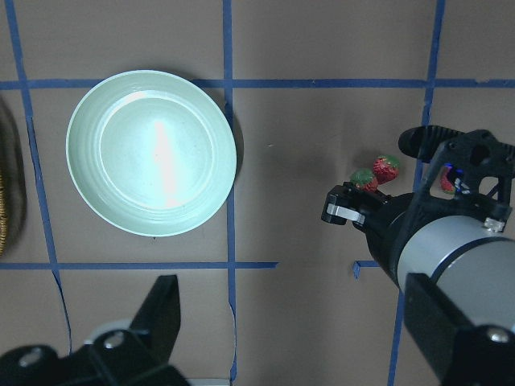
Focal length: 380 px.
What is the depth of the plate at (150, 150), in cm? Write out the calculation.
Actual size: about 19.5 cm
Edges: (66, 153), (235, 153)
Apparent size = 235 - 66 = 169 px
Distance from the camera = focal length * actual size / apparent size = 380 * 19.5 / 169 = 43.8 cm
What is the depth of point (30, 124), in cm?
45.0
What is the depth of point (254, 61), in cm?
43.4
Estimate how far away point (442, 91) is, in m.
0.447
